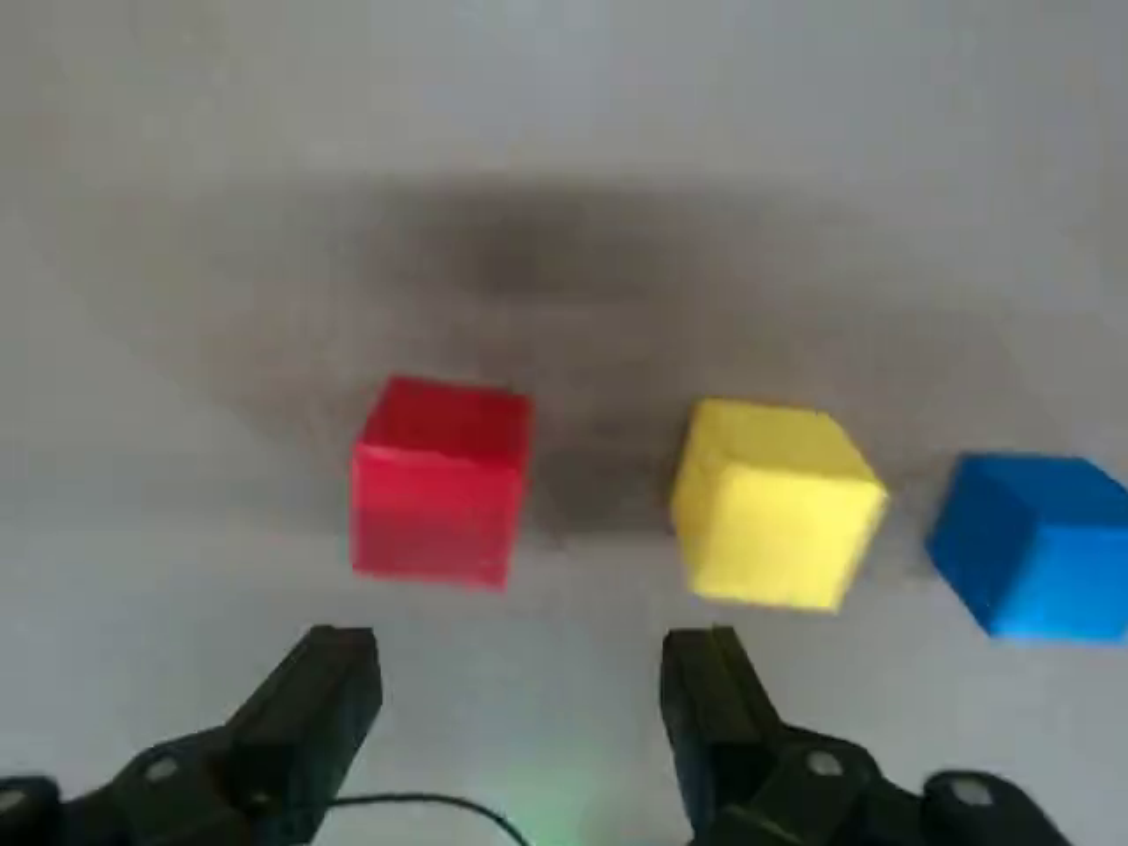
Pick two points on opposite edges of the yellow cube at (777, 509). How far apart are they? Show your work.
Actual size ~ 6.6 cm
Edge pixels: (766, 604), (789, 410)
Size in pixels = sqrt((789 - 766)**2 + (604 - 410)**2) = 195 px
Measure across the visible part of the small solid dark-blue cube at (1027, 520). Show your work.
Actual size ~ 6.6 cm
Edge pixels: (1027, 455), (1027, 637)
Size in pixels = 637 - 455 = 182 px
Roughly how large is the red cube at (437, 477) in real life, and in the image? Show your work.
Actual size ~ 6.4 cm
Edge pixels: (424, 578), (450, 384)
Size in pixels = sqrt((450 - 424)**2 + (578 - 384)**2) = 196 px
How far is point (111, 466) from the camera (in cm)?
24.8
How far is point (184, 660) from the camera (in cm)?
29.6
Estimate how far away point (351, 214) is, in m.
0.208
